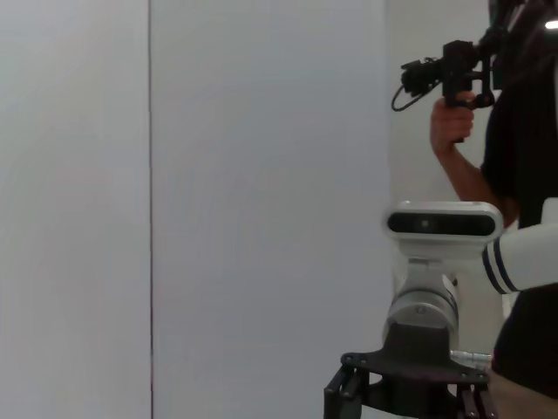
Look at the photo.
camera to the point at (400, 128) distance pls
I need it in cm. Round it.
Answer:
174 cm
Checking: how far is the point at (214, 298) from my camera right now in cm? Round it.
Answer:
84 cm
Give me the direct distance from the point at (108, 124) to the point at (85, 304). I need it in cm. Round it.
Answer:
25 cm
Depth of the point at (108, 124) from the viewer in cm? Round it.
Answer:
75 cm
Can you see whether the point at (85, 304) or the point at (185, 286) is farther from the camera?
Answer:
The point at (185, 286)
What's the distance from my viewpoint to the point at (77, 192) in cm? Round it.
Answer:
66 cm
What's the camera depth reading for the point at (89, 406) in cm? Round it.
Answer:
67 cm
